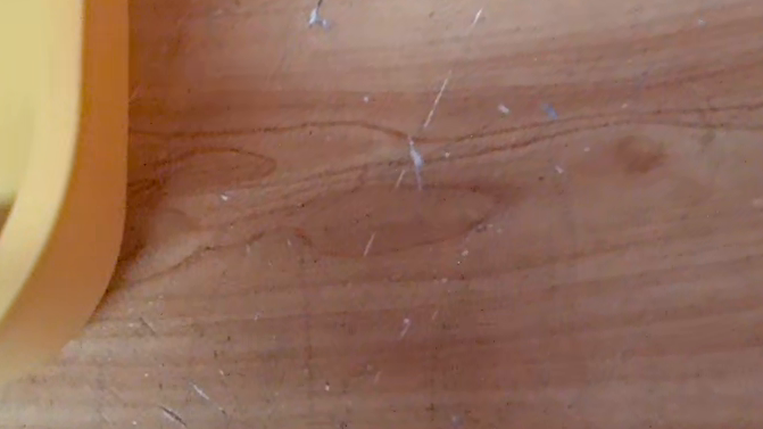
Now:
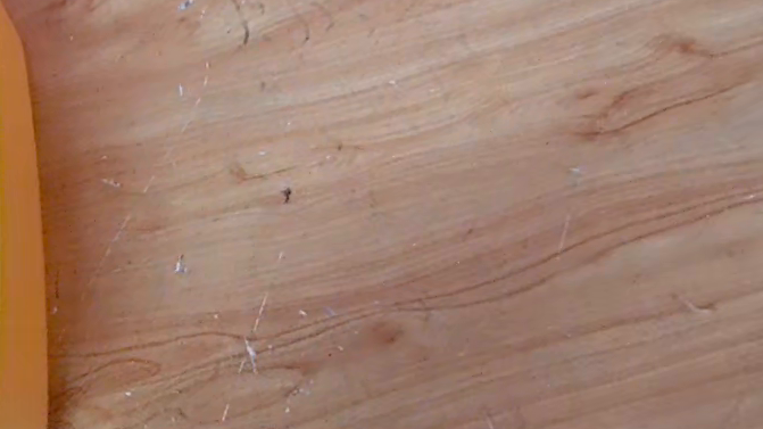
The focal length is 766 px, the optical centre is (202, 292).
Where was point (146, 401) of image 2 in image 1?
[251, 211]
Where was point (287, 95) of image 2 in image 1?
out of view
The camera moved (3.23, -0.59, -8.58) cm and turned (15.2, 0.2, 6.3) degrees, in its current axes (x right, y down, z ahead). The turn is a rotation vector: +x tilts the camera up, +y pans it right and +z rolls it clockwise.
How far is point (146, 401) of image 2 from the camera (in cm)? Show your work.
Match in image 1: (251, 211)
Lens distortion: small, but non-square pixels can throw off triangulation
Depth by eye ≈ 27.5 cm
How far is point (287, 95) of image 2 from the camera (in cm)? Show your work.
Match in image 1: out of view, so can't triangulate
Depth by eye ≈ 30.7 cm
